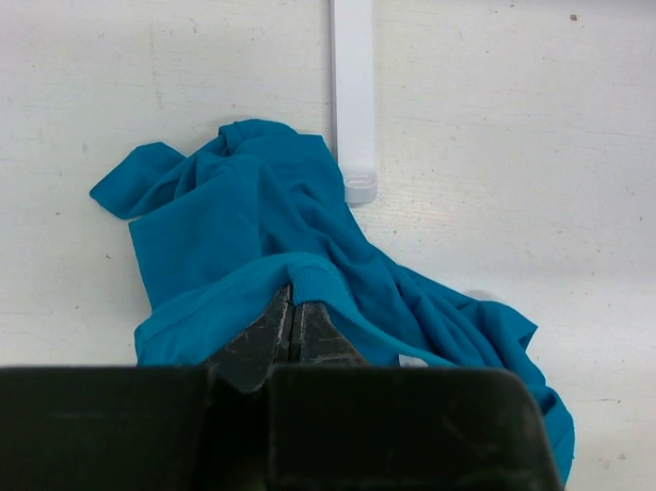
* **the t-shirt @ (250, 224)–point (266, 316) distance:** 14 centimeters.
* **point (347, 110)–point (627, 260) distance:** 28 centimeters.
* **range to the t-shirt @ (250, 224):** 25 centimeters.
* **point (266, 316) distance from viewpoint:** 11 centimeters.
* **farther target (point (627, 260), point (187, 113)):** Point (627, 260).
